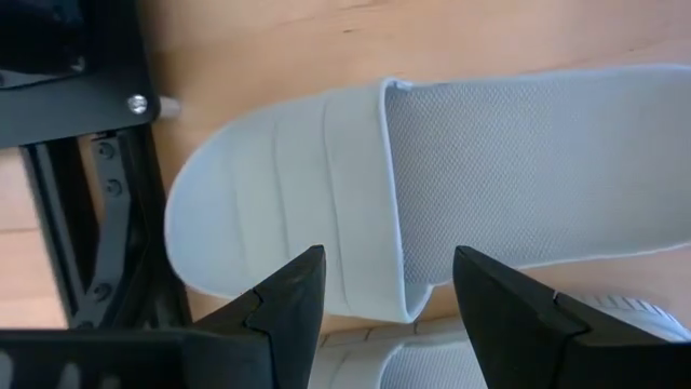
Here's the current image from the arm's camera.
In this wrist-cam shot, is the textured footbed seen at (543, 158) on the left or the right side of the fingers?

right

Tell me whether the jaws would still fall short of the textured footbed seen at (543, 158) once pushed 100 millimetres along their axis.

no

